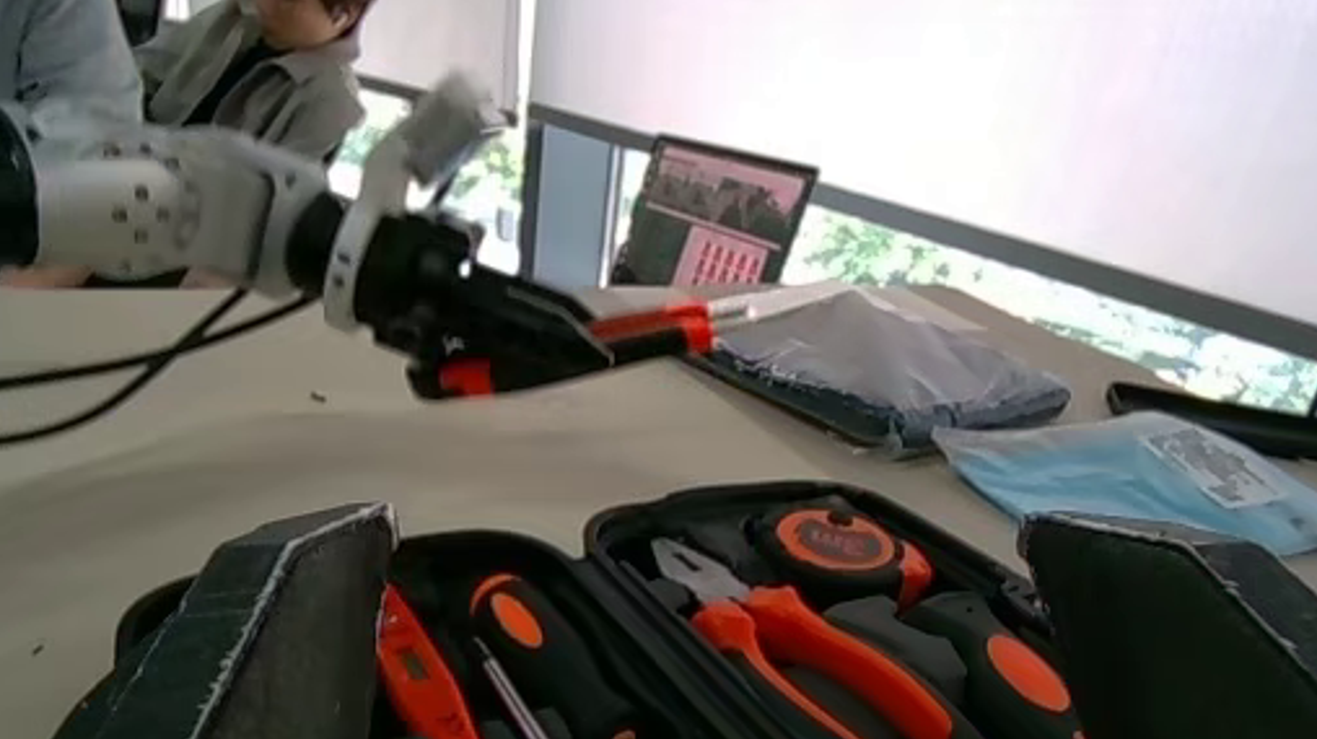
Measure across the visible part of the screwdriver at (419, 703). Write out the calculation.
Actual size ≈ 1.9 cm
Edges: (397, 715), (457, 685)
Size in pixels = √((457 − 397)² + (715 − 685)²) = 67 px
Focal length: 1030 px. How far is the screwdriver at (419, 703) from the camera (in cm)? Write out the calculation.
Depth = focal length × actual size ÷ size in pixels = 1030 × 1.9 ÷ 67 = 29.2 cm
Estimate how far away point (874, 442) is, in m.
0.561
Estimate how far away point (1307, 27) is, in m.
0.762
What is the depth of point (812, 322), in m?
0.685
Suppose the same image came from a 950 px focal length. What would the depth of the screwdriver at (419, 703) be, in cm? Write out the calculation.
Depth = focal length × actual size ÷ size in pixels = 950 × 1.9 ÷ 67 = 26.9 cm
